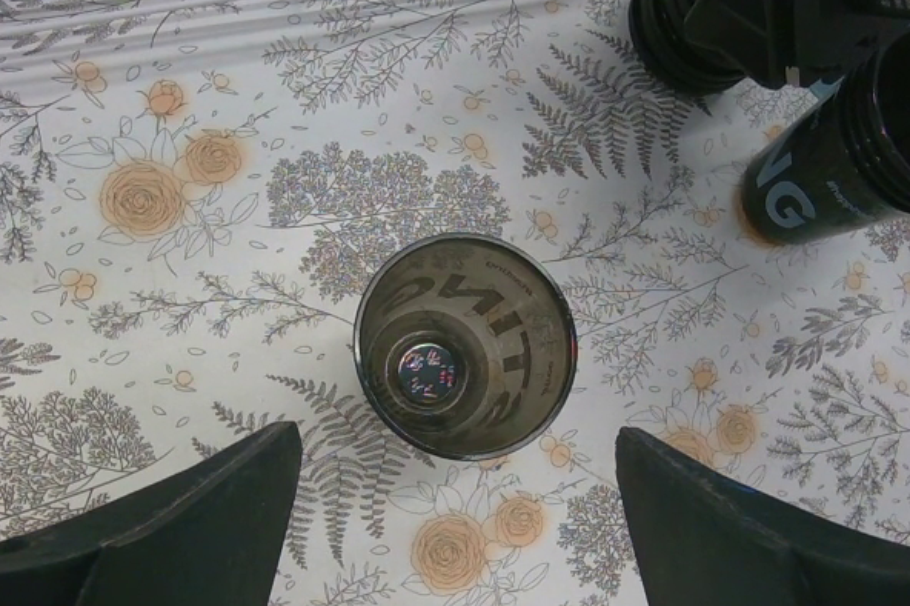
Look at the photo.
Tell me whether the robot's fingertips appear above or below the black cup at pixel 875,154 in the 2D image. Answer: Below.
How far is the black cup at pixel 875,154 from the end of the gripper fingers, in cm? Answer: ~26.1 centimeters.
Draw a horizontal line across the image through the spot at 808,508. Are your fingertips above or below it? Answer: Above.
